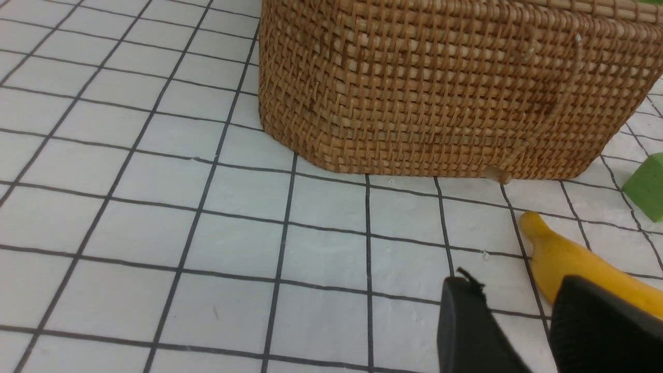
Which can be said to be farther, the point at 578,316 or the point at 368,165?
the point at 368,165

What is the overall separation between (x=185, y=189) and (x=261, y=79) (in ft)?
0.277

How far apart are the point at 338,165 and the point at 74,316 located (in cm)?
15.7

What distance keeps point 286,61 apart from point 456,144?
0.370 ft

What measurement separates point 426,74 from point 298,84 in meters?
0.070

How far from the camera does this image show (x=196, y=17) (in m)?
0.385

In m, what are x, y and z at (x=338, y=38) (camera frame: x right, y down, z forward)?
(0.002, -0.076, 0.232)

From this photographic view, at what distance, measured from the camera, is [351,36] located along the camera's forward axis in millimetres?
229

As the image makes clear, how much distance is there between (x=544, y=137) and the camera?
0.295 metres

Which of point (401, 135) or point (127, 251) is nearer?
point (127, 251)

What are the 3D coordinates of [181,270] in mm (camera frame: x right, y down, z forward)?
(-72, 37, 223)

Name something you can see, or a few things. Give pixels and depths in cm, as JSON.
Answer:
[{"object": "banana", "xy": [575, 263], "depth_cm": 24.1}]

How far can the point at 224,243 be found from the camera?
239mm

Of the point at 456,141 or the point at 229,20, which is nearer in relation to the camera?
the point at 456,141

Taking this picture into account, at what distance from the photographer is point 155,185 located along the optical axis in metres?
0.256

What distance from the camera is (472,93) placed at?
0.855 ft

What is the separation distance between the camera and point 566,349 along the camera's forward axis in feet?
0.364

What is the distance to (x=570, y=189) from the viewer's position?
0.325 meters
